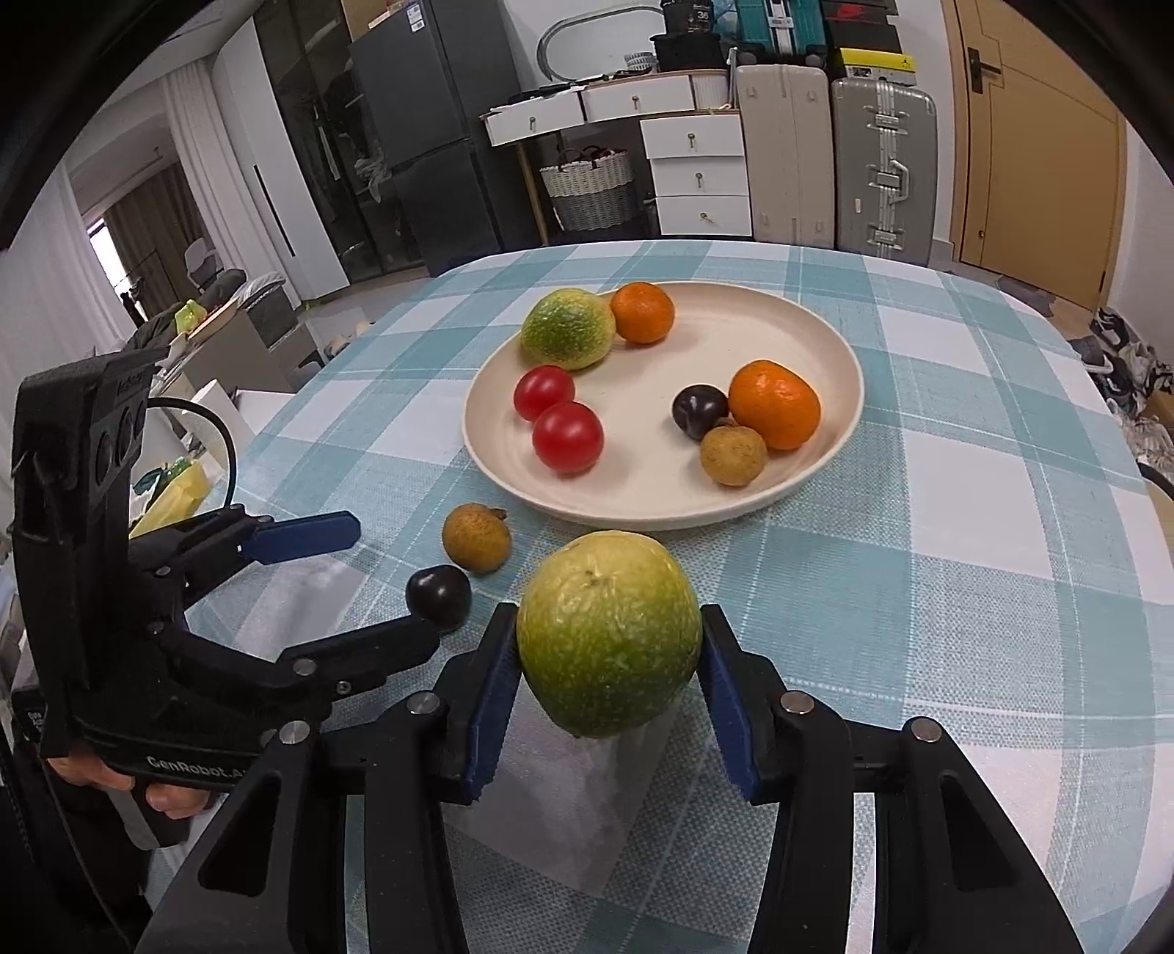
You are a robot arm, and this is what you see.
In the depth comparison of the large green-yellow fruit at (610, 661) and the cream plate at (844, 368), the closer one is the large green-yellow fruit.
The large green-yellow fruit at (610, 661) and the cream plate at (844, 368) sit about 7.9 inches from each other.
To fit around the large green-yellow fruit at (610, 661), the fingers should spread 1.8 inches.
